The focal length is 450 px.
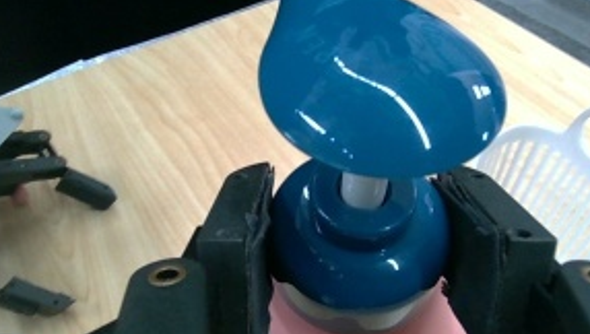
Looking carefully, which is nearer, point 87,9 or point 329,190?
point 329,190

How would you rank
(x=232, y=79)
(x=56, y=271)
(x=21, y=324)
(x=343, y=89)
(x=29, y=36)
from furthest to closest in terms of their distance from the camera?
(x=29, y=36) > (x=232, y=79) > (x=56, y=271) > (x=21, y=324) > (x=343, y=89)

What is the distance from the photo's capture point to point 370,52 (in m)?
0.06

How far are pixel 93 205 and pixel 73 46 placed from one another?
104.2 centimetres

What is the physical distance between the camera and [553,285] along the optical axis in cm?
6.8

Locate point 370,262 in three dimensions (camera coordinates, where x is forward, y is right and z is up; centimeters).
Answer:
(7.7, 1.3, -1.7)

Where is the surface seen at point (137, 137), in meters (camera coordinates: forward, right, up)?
(0.407, -0.140, 0.027)

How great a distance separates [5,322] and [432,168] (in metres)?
0.34

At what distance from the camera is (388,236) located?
0.248 feet

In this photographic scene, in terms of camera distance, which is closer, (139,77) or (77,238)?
(77,238)

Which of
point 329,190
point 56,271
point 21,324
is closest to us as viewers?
point 329,190

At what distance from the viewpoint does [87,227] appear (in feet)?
1.14

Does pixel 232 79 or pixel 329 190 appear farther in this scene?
pixel 232 79

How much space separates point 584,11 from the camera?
5.000 feet

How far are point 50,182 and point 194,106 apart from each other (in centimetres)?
13.9

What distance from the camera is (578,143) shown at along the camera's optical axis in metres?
0.25

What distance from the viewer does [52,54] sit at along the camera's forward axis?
1.21m

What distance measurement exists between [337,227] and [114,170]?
1.137 ft

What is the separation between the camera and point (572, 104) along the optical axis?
0.41 meters

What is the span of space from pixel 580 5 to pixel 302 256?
1859mm

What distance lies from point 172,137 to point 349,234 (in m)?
0.35

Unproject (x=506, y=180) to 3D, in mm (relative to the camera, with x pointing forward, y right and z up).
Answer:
(286, 138, -9)

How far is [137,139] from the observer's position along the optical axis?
0.41 m
